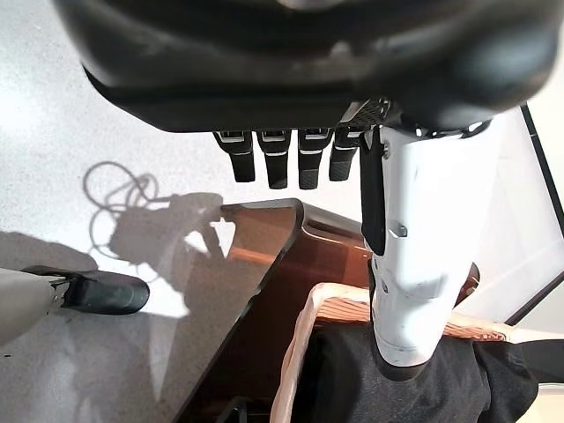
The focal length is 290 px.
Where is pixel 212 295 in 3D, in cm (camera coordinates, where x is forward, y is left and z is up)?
(53.7, 14.6, -16.8)

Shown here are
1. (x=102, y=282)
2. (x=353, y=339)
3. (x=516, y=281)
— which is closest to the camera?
(x=353, y=339)

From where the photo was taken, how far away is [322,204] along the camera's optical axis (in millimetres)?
683

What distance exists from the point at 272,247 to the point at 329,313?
41.1 cm

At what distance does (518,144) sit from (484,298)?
758 mm

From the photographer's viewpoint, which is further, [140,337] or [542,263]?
[542,263]

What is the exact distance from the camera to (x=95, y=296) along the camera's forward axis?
1.354 feet

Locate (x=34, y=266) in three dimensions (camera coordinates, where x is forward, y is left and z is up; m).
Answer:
(0.419, 0.377, -0.089)

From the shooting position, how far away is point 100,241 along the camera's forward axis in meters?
0.465

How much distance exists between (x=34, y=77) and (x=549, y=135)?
186.7 centimetres

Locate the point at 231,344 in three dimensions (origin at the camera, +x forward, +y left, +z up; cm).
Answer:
(31.1, 6.4, -15.0)

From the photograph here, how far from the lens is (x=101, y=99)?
1.649 ft

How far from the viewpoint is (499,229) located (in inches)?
43.31

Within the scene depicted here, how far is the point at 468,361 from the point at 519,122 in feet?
4.862

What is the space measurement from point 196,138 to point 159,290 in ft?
0.963

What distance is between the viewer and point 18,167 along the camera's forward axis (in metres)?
0.432

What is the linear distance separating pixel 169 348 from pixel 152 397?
76 mm

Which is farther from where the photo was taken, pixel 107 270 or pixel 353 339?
pixel 107 270

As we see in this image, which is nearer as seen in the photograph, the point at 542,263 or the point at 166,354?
the point at 166,354

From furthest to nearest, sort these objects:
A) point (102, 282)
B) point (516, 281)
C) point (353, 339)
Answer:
point (516, 281) > point (102, 282) > point (353, 339)

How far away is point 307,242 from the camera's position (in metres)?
0.255

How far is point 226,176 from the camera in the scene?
586 mm

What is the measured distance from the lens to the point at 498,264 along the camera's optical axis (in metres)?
1.059
